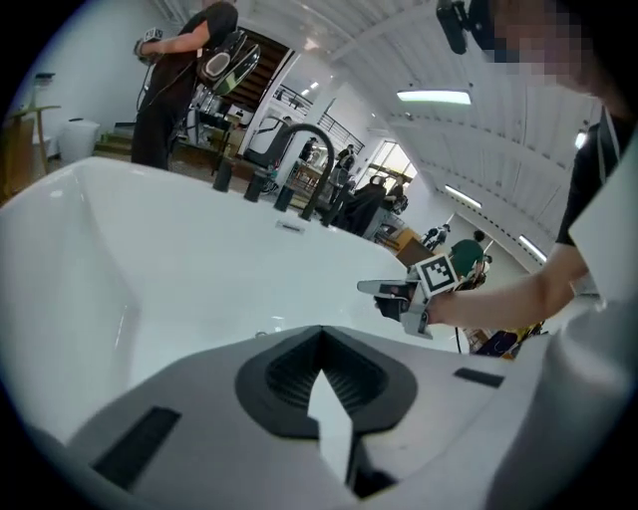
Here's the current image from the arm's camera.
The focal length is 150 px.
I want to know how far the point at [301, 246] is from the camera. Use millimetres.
I'd say 564 mm.
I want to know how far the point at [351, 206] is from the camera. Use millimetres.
I'd say 1740 mm.
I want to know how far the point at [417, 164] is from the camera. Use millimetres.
I'd say 3573 mm.
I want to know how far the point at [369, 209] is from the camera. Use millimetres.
I'd say 1566 mm.
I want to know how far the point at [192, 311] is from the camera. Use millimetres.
I'd say 444 mm.
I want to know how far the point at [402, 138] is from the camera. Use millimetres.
I'd say 2950 mm.
